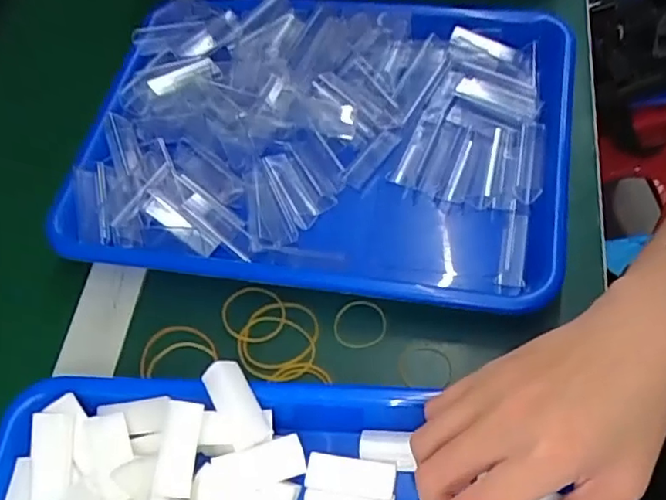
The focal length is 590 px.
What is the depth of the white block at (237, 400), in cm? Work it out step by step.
Edges: (215, 361), (256, 445)
Real size ≈ 4.9 cm
Size in pixels = √((256 − 215)² + (445 − 361)²) = 93 px
Distance = focal length × real size ÷ size in pixels = 590 × 4.9 ÷ 93 = 31.1 cm
